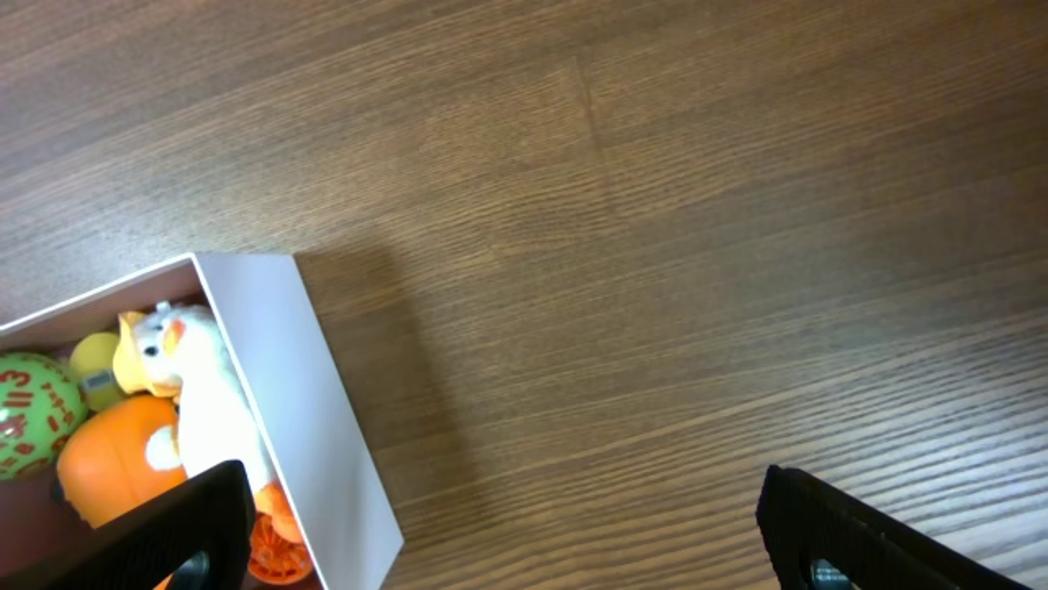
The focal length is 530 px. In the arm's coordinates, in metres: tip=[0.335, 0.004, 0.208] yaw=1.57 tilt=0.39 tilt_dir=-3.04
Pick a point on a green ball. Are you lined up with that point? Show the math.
Green ball: pixel (41, 400)
Where the gripper would land: (535, 336)
Offset right in the picture ≈ -0.250 m
Offset up in the picture ≈ -0.029 m
Picture right, in the arm's axes = (cos(yaw), sin(yaw)) = (cos(1.57), sin(1.57)) = (0.001, 1.000)
Picture up, in the arm's axes = (-sin(yaw), cos(yaw)) = (-1.000, 0.001)
Move = offset right × picture right + offset up × picture up = -0.250 × (0.001, 1.000) + (-0.029) × (-1.000, 0.001) = (0.029, -0.250) m
Goal = tip + move = (0.335, 0.004) + (0.029, -0.250) = (0.364, -0.246) m
Length of the move = √(0.029² + (-0.250)²) = 0.252 m
Lined up (within 0.02 m)? 0.252 ≥ 0.02, so no
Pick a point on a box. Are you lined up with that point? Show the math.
Box: pixel (249, 284)
Where the gripper would land: (535, 336)
Offset right in the picture ≈ -0.143 m
Offset up in the picture ≈ 0.031 m
Picture right, in the arm's axes = (cos(yaw), sin(yaw)) = (cos(1.57), sin(1.57)) = (0.001, 1.000)
Picture up, in the arm's axes = (-sin(yaw), cos(yaw)) = (-1.000, 0.001)
Move = offset right × picture right + offset up × picture up = -0.143 × (0.001, 1.000) + 0.031 × (-1.000, 0.001) = (-0.031, -0.143) m
Goal = tip + move = (0.335, 0.004) + (-0.031, -0.143) = (0.304, -0.139) m
Length of the move = √((-0.031)² + (-0.143)²) = 0.146 m
Lined up (within 0.02 m)? 0.146 ≥ 0.02, so no
